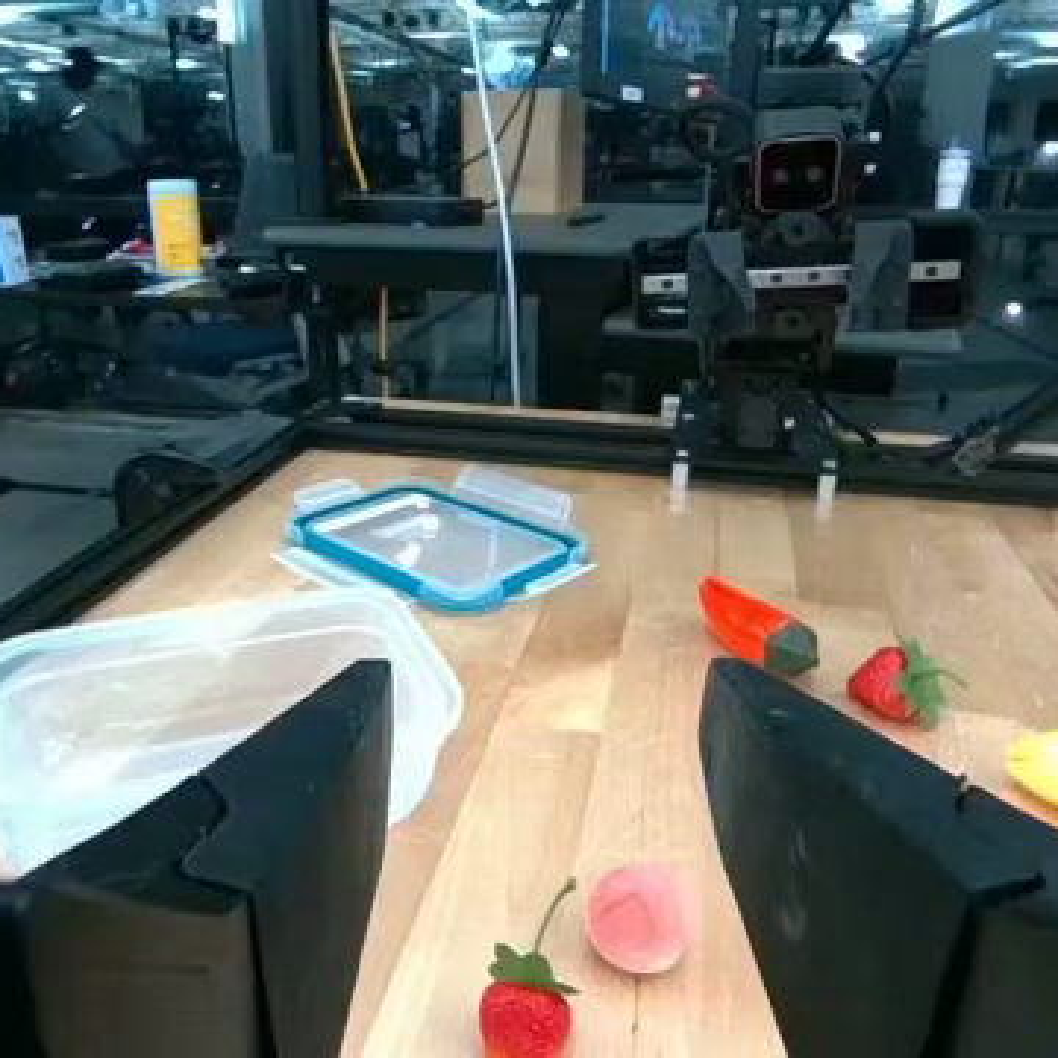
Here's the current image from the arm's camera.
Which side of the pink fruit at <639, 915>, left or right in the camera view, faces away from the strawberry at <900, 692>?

Left

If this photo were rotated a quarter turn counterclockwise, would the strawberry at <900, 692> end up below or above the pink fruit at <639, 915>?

Above

